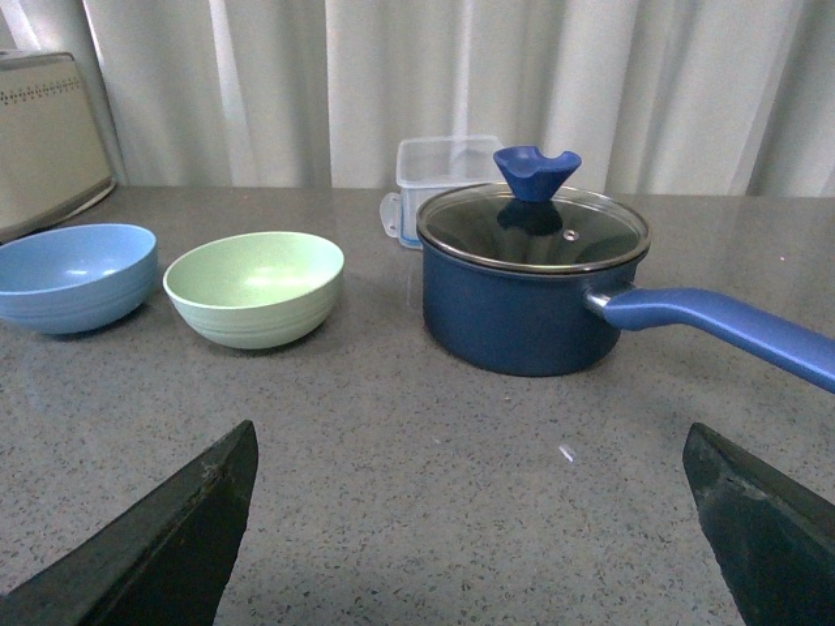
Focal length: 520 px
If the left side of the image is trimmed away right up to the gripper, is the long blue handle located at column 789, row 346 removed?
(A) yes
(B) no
(B)
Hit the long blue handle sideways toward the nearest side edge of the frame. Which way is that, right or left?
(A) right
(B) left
(A)
